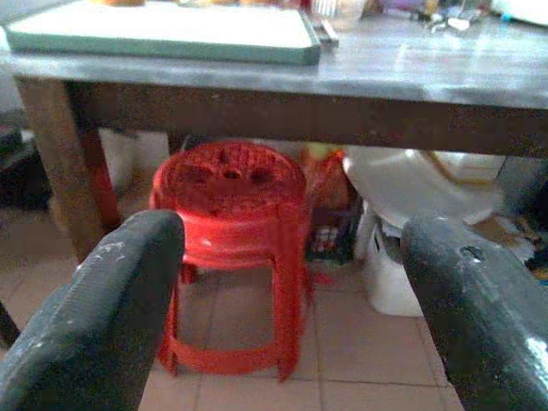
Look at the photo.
can see the red stool: yes
point (443,191) camera depth (centimetres): 100
